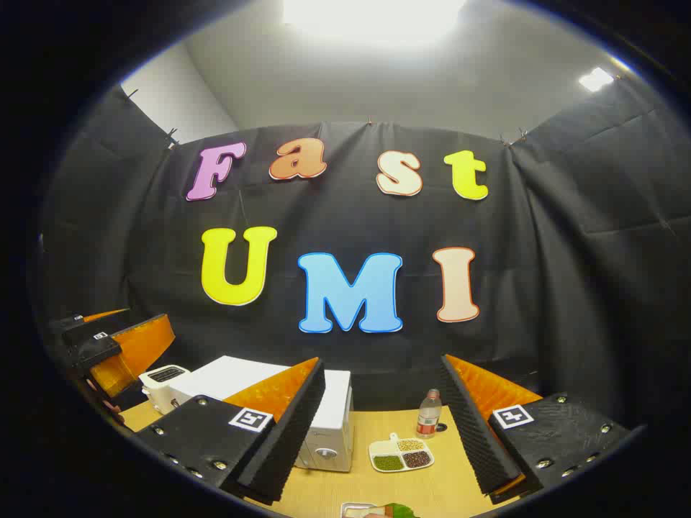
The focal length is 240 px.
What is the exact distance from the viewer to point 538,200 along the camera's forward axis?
2.147ft

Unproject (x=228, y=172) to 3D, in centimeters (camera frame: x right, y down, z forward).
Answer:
(-50.2, -40.5, 81.1)

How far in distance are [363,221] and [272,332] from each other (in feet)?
1.79

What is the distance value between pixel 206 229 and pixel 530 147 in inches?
54.85

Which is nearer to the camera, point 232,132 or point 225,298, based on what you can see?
point 225,298

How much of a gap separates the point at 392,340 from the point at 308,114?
2154 mm

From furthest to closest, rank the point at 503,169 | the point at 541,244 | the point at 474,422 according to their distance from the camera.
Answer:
the point at 503,169, the point at 541,244, the point at 474,422

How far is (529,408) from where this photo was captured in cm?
4.9

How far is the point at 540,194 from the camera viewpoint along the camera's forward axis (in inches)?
25.04

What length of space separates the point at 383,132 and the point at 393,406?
1.27 meters

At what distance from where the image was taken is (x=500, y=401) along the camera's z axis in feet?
0.23

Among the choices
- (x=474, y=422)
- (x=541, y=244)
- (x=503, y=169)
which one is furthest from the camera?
(x=503, y=169)

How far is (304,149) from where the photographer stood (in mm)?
822

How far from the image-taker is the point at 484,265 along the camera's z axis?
29.64 inches

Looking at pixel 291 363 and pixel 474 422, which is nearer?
pixel 474 422

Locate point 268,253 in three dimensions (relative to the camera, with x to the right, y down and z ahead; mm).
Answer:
(-271, -22, 772)

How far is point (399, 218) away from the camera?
0.80 metres

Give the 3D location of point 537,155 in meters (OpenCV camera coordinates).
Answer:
(0.766, -0.508, 0.606)

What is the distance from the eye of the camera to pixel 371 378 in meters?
0.71

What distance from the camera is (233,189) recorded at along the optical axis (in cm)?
80.1

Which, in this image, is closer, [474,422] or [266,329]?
[474,422]

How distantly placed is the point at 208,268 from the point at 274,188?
41.7 centimetres

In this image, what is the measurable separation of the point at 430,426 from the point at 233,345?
2.357 feet
